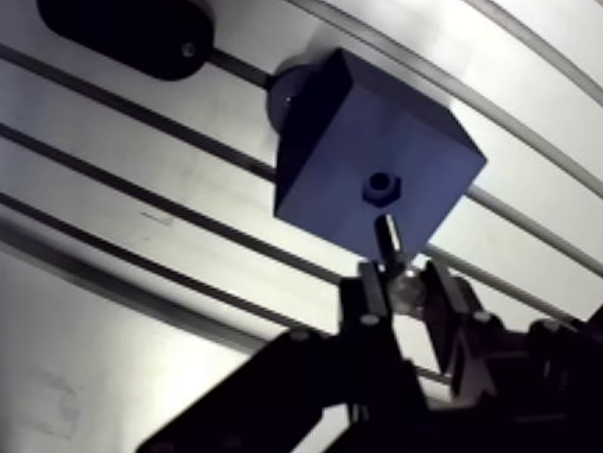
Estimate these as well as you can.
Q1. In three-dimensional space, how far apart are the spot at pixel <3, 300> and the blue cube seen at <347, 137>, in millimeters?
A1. 285 millimeters

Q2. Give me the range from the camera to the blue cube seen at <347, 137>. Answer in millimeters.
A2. It's about 229 millimeters away.

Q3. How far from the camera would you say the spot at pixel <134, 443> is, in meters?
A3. 0.444 meters or so.

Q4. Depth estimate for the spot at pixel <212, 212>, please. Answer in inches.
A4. Around 13.0 inches.

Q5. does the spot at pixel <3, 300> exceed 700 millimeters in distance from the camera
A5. nope

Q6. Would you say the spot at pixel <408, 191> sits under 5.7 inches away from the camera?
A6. nope

